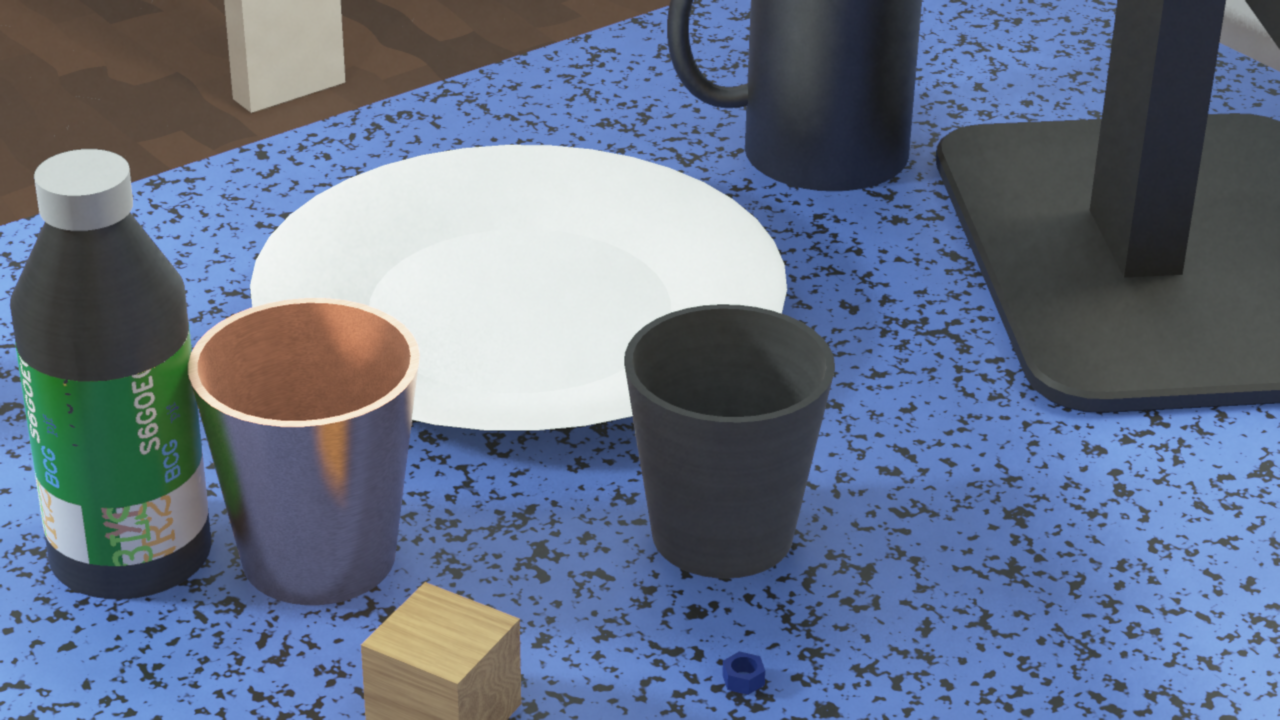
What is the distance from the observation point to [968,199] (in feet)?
3.548

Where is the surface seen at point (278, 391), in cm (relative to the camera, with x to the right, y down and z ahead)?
(-12.8, 1.1, 87.9)

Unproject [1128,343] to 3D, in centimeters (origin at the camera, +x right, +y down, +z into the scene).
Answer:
(19.4, -0.7, 98.9)

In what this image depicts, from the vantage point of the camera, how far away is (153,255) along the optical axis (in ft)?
2.686

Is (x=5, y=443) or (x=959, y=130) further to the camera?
(x=959, y=130)

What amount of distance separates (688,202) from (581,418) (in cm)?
16.9

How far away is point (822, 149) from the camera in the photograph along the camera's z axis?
1.094 m

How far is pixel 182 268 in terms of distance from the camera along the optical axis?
3.428 ft

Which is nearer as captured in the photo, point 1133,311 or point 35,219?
point 1133,311

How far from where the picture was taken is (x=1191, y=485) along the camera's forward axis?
0.928m

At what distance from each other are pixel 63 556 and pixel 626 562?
19.6 cm

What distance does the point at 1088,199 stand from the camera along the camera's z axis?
3.552ft

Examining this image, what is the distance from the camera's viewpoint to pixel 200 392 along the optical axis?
822 millimetres

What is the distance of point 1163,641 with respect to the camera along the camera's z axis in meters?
0.854

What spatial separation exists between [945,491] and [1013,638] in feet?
0.278

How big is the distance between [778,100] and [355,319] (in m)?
0.292

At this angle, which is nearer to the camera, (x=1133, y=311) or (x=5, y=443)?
(x=5, y=443)
